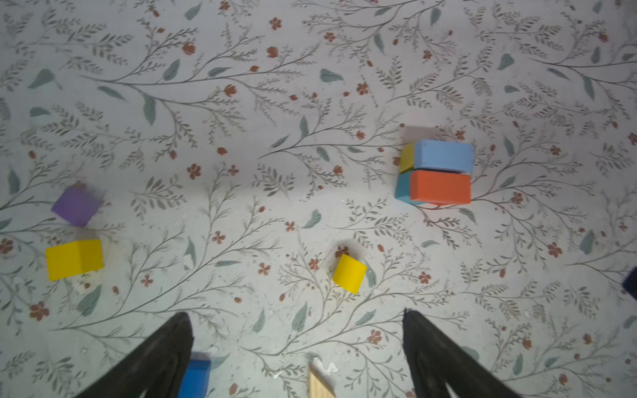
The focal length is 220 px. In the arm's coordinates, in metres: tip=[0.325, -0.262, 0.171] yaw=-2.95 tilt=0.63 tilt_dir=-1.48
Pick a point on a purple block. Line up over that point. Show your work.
Purple block: pixel (76, 206)
Going straight down, the gripper lands at: (287, 268)
Gap right in the picture ≈ -0.226 m
Gap up in the picture ≈ 0.066 m
Picture right, in the arm's axes = (cos(yaw), sin(yaw)) = (cos(-2.95), sin(-2.95)) = (-0.982, -0.190)
Picture up, in the arm's axes = (-sin(yaw), cos(yaw)) = (0.190, -0.982)
Move = gap right × picture right + gap up × picture up = -0.226 × (-0.982, -0.190) + 0.066 × (0.190, -0.982) = (0.234, -0.022) m
New position = tip + move = (0.325, -0.262) + (0.234, -0.022) = (0.559, -0.284) m
Length of the move = √(0.234² + (-0.022)²) = 0.235 m
Lined up before moving (within 0.02 m)? 0.235 ≥ 0.02, so no
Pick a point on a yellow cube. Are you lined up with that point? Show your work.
Yellow cube: pixel (74, 259)
Going straight down, the gripper lands at: (287, 268)
Gap right in the picture ≈ -0.209 m
Gap up in the picture ≈ 0.016 m
Picture right, in the arm's axes = (cos(yaw), sin(yaw)) = (cos(-2.95), sin(-2.95)) = (-0.982, -0.190)
Picture up, in the arm's axes = (-sin(yaw), cos(yaw)) = (0.190, -0.982)
Move = gap right × picture right + gap up × picture up = -0.209 × (-0.982, -0.190) + 0.016 × (0.190, -0.982) = (0.208, 0.024) m
New position = tip + move = (0.325, -0.262) + (0.208, 0.024) = (0.533, -0.238) m
Length of the move = √(0.208² + 0.024²) = 0.209 m
Lined up (within 0.02 m)? 0.209 ≥ 0.02, so no
